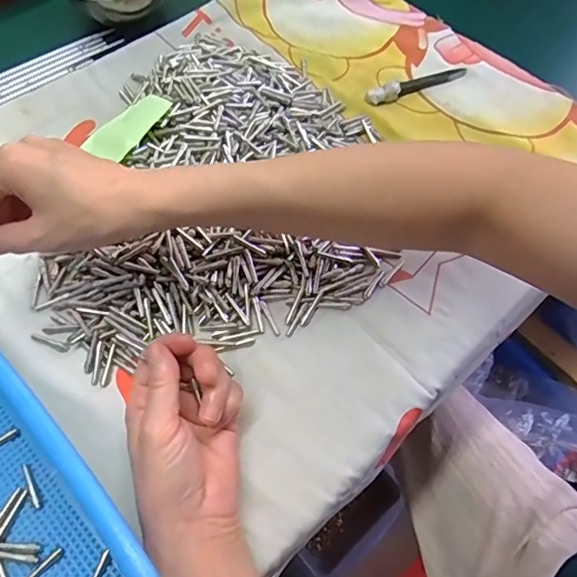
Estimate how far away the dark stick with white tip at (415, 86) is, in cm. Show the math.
Opposite edges: (366, 101), (463, 67)
Physical size: about 10.0 cm
Size in pixels = sqrt((463 - 366)^2 + (101 - 67)^2) = 103 px
Focal length: about 490 px
Distance from the camera = focal length * physical size / size in pixels = 490 * 10.0 / 103 = 47.6 cm
